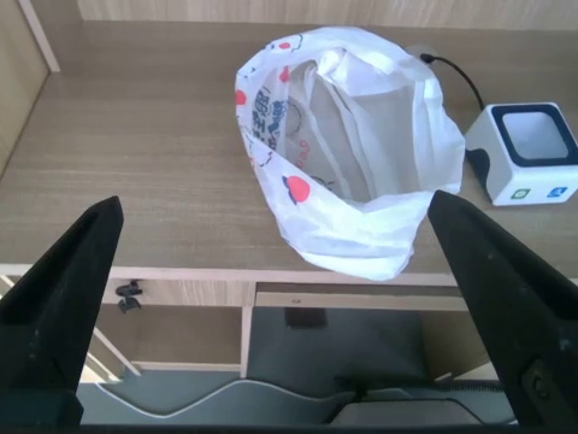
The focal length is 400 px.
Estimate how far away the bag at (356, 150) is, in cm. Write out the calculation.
Physical span ≈ 29.4 cm
Edge pixels: (305, 33), (406, 265)
Span in the image = sqrt((406 - 305)^2 + (265 - 33)^2) = 253 px
Distance from the camera = focal length * physical span / span in the image = 400 * 29.4 / 253 = 46.5 cm
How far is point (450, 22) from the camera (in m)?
0.665
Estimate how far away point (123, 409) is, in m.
0.980
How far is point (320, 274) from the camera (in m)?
0.422
